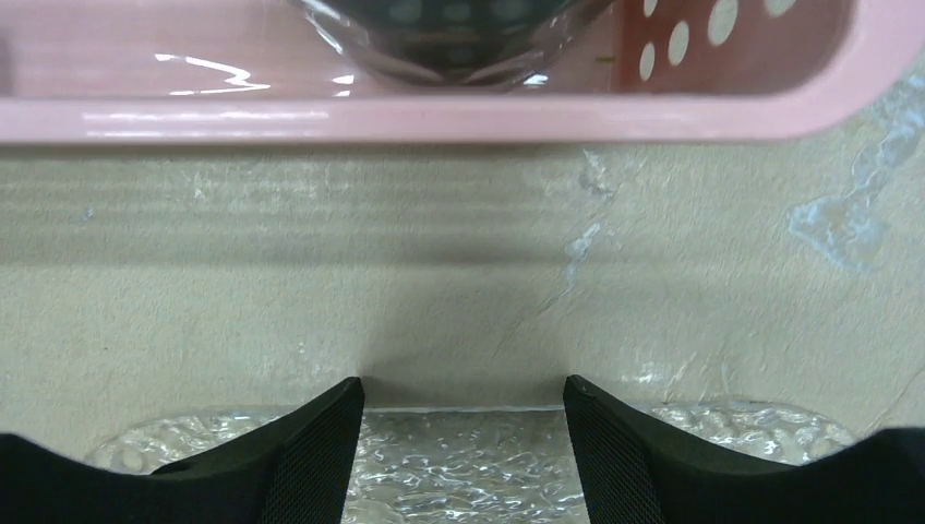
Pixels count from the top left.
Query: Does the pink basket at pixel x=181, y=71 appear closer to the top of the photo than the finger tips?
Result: Yes
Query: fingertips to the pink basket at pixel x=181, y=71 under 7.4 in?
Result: Yes
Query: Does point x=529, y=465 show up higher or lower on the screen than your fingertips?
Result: Lower
